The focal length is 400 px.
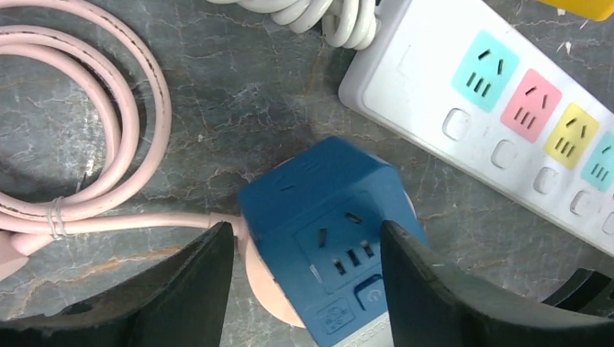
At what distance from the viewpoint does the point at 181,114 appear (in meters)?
0.201

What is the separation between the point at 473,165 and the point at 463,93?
0.043m

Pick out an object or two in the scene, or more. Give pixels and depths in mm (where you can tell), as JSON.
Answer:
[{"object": "pink socket", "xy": [268, 282]}, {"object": "coiled pink cord", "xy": [34, 144]}, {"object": "blue cube", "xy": [328, 237], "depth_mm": 142}]

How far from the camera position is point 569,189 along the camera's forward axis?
10.17 inches

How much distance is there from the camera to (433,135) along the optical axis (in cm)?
21.4

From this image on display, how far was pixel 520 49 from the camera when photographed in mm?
216

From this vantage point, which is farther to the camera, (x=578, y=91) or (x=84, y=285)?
(x=578, y=91)

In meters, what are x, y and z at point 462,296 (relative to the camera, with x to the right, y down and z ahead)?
(0.032, 0.025, 0.080)

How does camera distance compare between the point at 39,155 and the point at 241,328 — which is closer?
the point at 39,155

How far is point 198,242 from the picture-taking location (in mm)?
121

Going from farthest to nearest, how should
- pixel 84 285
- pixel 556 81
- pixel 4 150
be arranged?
1. pixel 556 81
2. pixel 84 285
3. pixel 4 150

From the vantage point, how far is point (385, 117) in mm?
202

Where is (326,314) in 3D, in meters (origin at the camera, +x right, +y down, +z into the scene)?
(0.007, 0.054, 0.150)

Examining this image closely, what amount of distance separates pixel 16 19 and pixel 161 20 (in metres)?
0.058

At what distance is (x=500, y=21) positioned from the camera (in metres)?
0.207

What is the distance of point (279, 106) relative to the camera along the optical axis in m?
0.215

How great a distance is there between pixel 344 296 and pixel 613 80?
272 mm

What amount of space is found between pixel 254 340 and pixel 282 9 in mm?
196
